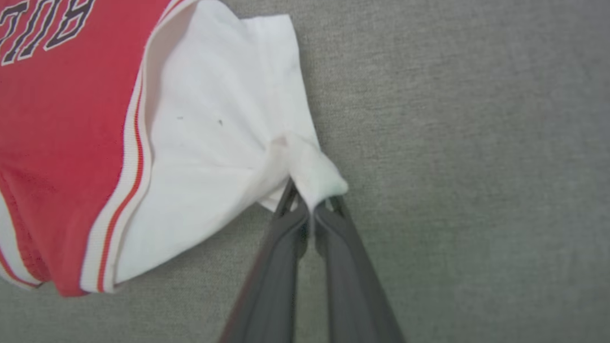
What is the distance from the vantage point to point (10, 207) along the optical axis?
0.475 ft

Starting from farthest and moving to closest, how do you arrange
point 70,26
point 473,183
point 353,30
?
point 70,26
point 353,30
point 473,183

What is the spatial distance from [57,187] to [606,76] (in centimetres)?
27.0

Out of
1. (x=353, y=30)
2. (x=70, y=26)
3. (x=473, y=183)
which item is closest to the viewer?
(x=473, y=183)

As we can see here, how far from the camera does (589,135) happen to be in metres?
0.11

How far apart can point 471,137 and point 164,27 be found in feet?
0.51

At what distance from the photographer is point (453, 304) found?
4.36 inches

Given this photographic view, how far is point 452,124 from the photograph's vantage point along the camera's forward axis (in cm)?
12.1

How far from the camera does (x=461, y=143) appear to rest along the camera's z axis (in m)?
0.12

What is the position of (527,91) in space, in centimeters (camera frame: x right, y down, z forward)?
(9.8, -3.5, 11.6)

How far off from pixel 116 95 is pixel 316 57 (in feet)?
0.36

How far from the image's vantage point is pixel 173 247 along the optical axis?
12.2 centimetres

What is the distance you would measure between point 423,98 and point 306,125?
5.6 centimetres

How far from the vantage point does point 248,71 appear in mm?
127

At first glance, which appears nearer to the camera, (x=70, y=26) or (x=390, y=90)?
(x=390, y=90)

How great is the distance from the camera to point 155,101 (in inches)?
5.43

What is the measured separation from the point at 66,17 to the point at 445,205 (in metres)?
0.25

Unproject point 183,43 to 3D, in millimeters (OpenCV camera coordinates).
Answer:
(-62, -65, 137)

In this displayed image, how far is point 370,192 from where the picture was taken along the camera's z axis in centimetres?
12.3

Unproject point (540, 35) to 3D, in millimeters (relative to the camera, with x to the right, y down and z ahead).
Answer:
(109, -63, 119)

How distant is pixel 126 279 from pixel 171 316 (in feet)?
0.09

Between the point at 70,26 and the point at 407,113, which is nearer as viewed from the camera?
the point at 407,113
